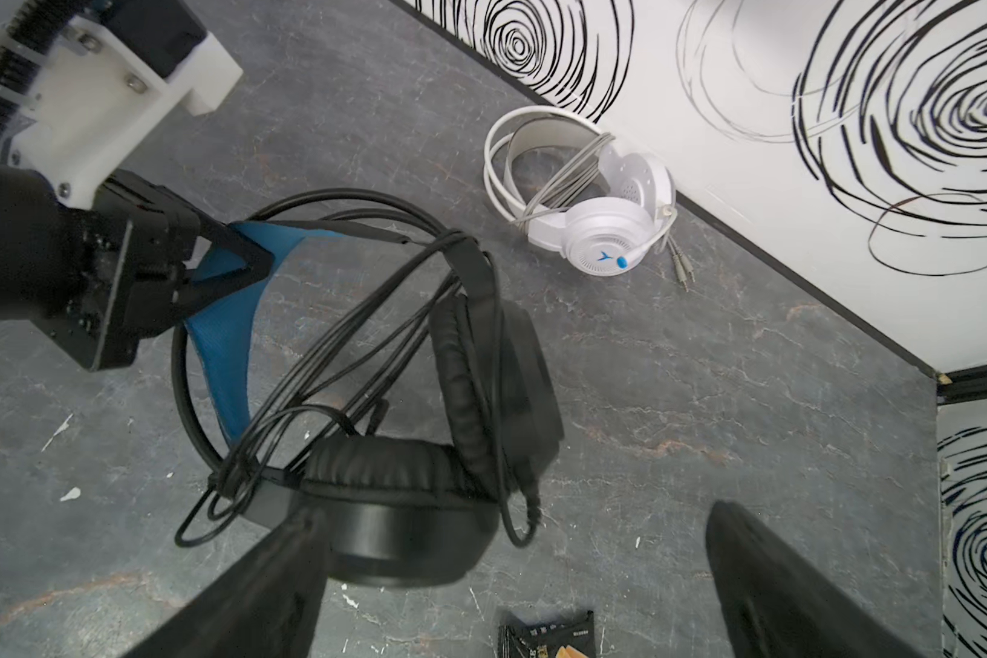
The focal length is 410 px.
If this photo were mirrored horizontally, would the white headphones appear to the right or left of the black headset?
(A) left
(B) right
A
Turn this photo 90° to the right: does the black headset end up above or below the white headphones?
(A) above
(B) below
A
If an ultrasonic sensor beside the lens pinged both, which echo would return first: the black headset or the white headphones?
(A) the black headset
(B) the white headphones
A
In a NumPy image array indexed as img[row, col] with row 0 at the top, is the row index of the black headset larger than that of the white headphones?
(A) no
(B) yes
B
